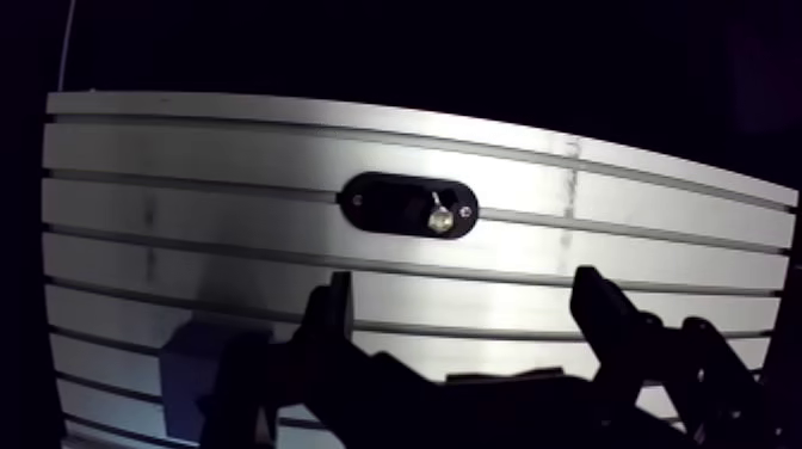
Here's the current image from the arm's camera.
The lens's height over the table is 35 centimetres.
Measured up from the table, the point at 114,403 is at 0 centimetres.
